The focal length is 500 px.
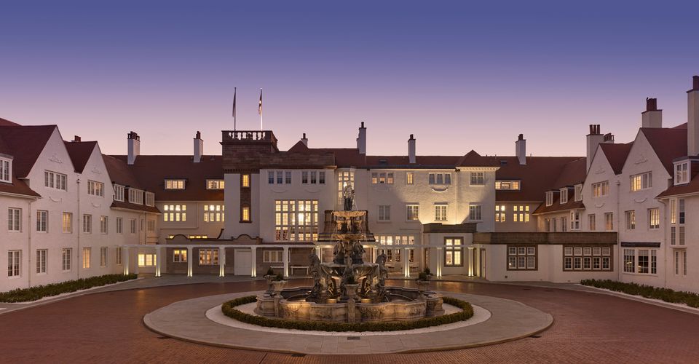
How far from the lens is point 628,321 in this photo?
23.7 meters

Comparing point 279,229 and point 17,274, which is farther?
point 279,229

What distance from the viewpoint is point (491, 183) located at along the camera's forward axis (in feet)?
176

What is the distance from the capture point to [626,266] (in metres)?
40.0

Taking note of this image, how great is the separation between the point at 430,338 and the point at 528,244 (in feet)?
86.5

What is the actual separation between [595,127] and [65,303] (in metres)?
46.9

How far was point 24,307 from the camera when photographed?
27562 mm

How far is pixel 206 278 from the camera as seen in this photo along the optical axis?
45625 mm

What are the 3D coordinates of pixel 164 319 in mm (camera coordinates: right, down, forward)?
(-8640, 6400, 23391)

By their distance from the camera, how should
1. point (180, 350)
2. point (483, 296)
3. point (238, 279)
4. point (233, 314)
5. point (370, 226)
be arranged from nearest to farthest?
point (180, 350)
point (233, 314)
point (483, 296)
point (238, 279)
point (370, 226)

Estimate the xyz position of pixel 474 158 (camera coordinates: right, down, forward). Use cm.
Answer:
(1340, -254, 5384)

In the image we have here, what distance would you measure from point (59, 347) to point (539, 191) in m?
50.5

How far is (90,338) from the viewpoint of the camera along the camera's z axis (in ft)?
64.8

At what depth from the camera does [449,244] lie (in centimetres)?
4766

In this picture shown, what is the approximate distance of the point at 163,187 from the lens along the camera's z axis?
57.9 m

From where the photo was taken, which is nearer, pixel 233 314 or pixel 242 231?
pixel 233 314

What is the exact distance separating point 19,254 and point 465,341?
30656mm

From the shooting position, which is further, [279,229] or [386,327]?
[279,229]

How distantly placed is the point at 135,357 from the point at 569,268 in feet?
117

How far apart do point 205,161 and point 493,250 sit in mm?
35583

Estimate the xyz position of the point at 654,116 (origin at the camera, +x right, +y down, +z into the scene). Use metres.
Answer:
(26.16, -5.58, 42.97)

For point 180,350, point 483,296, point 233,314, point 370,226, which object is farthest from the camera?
point 370,226

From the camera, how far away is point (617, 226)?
4109cm
